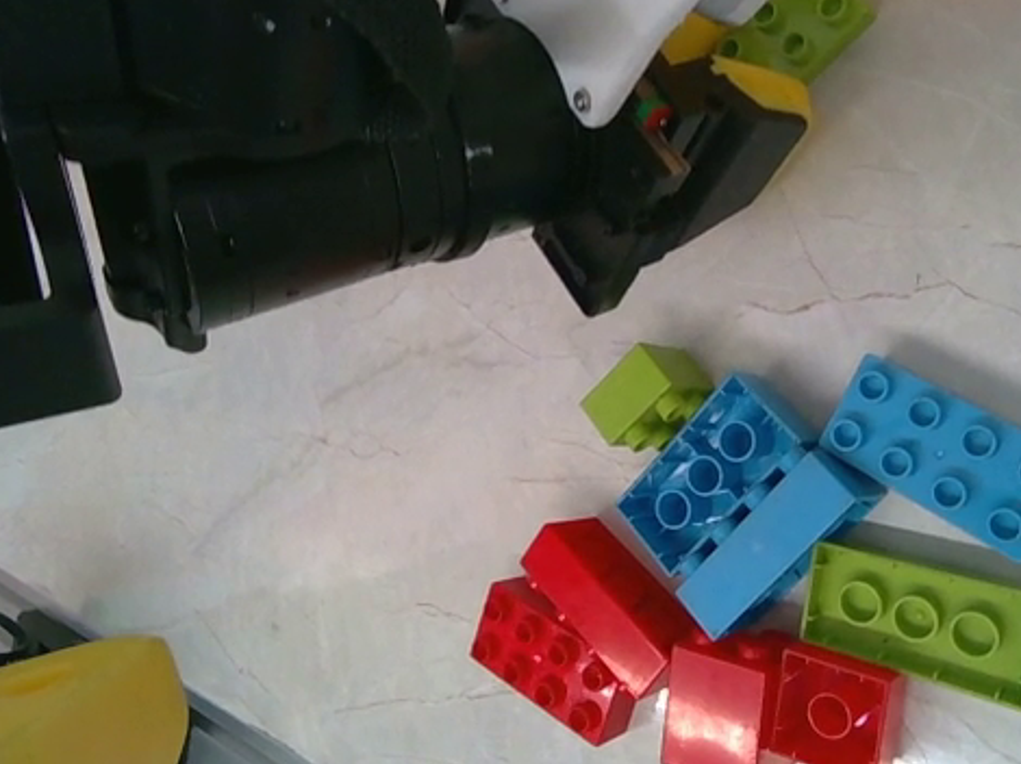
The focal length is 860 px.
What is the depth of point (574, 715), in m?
0.297
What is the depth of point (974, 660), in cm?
23.4
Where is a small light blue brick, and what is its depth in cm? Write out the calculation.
Pixel: (824, 493)
Edges: (699, 621), (851, 469)
Span in the image = √((851 - 699)² + (621 - 469)²) = 215 px
Actual span ≈ 6.5 cm
Distance from the camera = focal length × actual span / span in the image = 860 × 6.5 / 215 = 26.0 cm
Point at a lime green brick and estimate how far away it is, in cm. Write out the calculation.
Pixel: (959, 632)
Edges: (908, 674), (934, 568)
Span in the image = √((934 - 908)² + (674 - 568)²) = 109 px
Actual span ≈ 3.1 cm
Distance from the camera = focal length × actual span / span in the image = 860 × 3.1 / 109 = 24.5 cm
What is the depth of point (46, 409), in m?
0.172
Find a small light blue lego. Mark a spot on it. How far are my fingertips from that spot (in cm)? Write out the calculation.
Where the fingertips would meet: at (603, 676), depth ≈ 9.3 cm
Small light blue lego: at (939, 450), depth ≈ 23.7 cm
Forward = object depth - fingertip depth = 23.7 - 9.3 = 14.4 cm
Right of the fingertips ≈ 9.6 cm
Down from the fingertips ≈ -0.8 cm
Straight-line distance = √(forward² + right² + down²) = √(14.4² + 9.6² + (-0.8)²) = 17.3 cm
